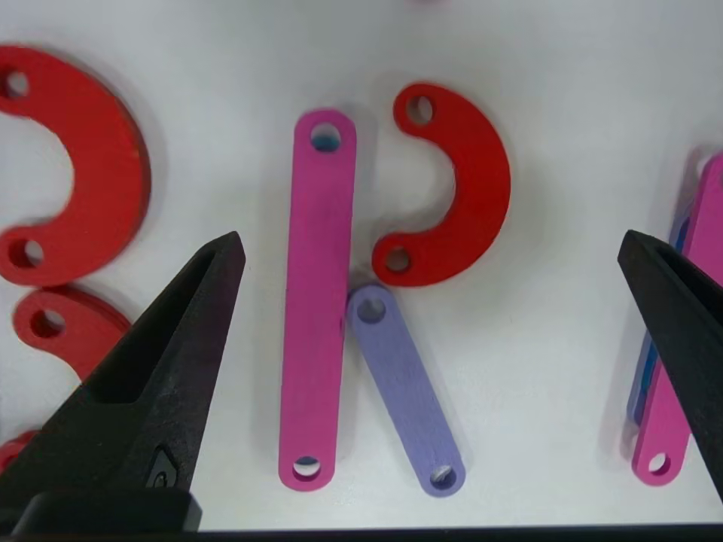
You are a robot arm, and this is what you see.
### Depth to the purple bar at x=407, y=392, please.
I'd estimate 17.4 cm.

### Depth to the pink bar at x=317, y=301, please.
I'd estimate 16.1 cm.

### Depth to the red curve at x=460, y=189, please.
I'd estimate 16.3 cm.

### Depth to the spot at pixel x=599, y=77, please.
I'd estimate 16.5 cm.

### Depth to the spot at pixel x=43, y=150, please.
I'd estimate 15.8 cm.

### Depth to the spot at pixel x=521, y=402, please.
I'd estimate 18.4 cm.

